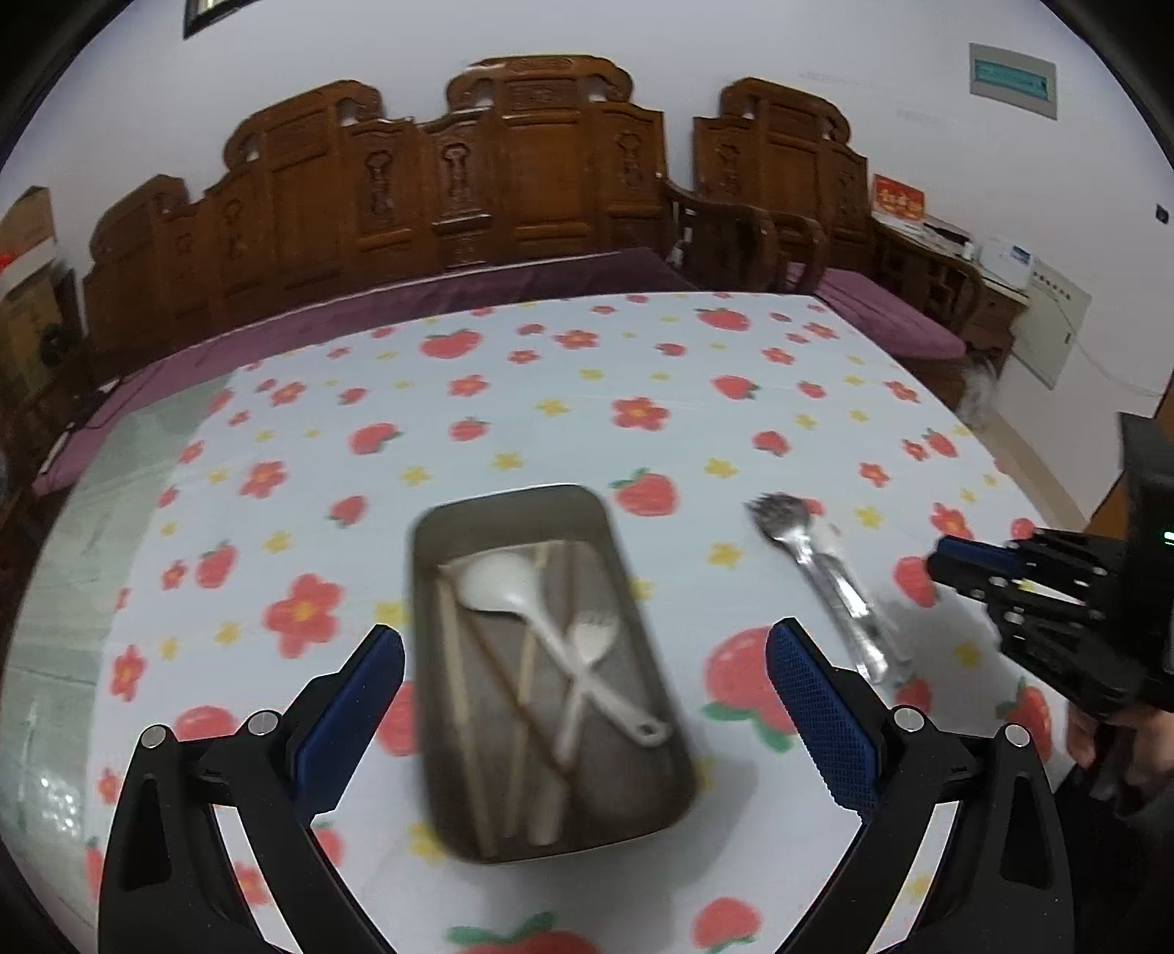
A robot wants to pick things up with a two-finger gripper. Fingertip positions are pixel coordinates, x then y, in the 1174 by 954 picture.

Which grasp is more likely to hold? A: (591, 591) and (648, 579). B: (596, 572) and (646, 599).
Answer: A

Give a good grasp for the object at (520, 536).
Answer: [[391, 666], [464, 649]]

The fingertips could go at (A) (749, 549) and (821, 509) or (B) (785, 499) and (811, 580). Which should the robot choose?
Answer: A

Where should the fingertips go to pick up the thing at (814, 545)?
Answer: [[760, 556], [830, 520]]

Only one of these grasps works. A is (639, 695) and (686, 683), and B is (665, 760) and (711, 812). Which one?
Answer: A

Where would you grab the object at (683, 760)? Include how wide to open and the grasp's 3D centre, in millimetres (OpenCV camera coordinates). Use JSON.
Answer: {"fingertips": [[647, 761], [717, 746]], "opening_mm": 41, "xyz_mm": [53, 140, 216]}

